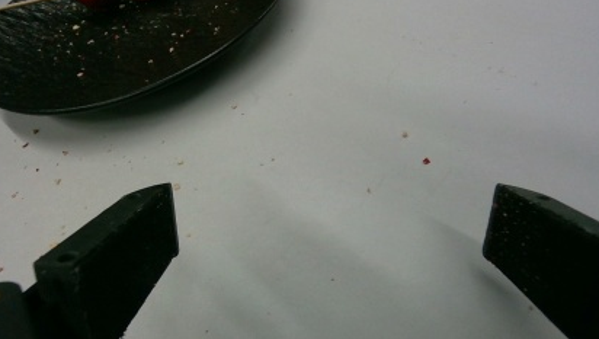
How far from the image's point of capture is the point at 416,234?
112 millimetres

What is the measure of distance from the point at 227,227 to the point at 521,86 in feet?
0.465

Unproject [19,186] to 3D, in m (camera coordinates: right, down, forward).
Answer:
(-0.140, 0.009, 0.158)

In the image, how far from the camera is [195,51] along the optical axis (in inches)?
6.60

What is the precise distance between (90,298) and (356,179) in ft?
0.315

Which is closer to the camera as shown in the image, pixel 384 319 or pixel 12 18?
pixel 384 319

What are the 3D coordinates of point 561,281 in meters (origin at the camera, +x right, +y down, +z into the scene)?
(0.055, 0.023, 0.066)

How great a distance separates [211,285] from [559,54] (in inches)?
7.21

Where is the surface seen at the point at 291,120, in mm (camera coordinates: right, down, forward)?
(-4, -24, 152)

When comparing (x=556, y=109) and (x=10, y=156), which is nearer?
(x=556, y=109)

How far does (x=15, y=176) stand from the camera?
0.162m

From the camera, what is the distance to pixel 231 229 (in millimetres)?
125

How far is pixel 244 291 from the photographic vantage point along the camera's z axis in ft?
0.364

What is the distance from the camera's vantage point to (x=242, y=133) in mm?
152

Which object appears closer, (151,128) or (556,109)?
(556,109)

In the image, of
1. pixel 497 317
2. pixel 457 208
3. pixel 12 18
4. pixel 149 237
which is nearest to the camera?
pixel 149 237

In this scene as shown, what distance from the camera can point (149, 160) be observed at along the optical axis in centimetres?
15.3

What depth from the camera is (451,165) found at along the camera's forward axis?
124mm

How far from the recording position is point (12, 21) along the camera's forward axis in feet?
0.714

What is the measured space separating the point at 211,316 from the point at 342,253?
5.0 centimetres

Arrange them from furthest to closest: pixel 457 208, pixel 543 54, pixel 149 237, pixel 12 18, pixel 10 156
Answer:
pixel 12 18 > pixel 10 156 > pixel 543 54 > pixel 457 208 > pixel 149 237

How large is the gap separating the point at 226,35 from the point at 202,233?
106mm

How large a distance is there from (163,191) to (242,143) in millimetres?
72
